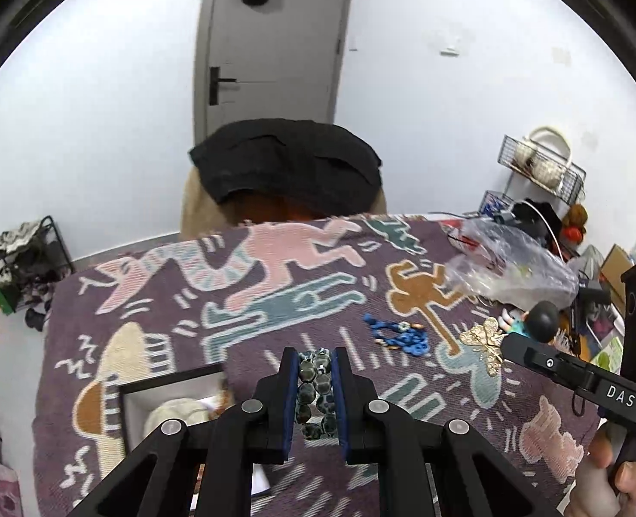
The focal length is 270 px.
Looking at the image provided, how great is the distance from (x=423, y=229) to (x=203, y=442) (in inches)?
22.07

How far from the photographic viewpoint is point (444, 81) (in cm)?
82.7

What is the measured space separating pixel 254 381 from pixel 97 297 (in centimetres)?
27.8

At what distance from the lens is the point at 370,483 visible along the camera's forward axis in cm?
17.0

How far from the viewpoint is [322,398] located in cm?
10.9

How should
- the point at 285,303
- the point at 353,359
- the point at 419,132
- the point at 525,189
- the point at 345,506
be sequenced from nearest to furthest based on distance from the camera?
the point at 345,506 < the point at 353,359 < the point at 285,303 < the point at 525,189 < the point at 419,132

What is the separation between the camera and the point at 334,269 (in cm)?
41.1

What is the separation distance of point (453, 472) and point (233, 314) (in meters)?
0.304

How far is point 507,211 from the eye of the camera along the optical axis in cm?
53.7

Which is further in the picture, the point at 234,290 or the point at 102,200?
the point at 102,200

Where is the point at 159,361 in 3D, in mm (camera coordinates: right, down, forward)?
(-178, 111, 242)

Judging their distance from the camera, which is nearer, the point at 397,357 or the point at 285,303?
the point at 397,357

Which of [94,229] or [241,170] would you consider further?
[94,229]

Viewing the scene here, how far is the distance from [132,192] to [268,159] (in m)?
1.240

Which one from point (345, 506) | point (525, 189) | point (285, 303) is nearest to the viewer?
point (345, 506)

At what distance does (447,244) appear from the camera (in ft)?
1.731

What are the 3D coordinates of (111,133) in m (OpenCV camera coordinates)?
(-1.120, -0.731, 1.009)

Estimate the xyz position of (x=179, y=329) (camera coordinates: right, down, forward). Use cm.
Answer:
(-16.9, 8.3, 28.3)

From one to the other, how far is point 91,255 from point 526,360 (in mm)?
2042

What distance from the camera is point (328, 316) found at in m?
0.331

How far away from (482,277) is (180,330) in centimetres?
46.2

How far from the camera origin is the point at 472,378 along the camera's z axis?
269mm

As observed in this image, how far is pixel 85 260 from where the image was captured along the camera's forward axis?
129.0 centimetres
